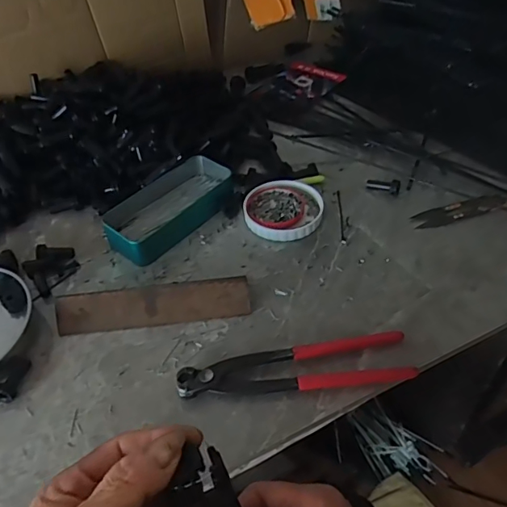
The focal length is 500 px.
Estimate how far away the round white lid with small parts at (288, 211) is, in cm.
56.6
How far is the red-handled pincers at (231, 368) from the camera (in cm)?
42.1
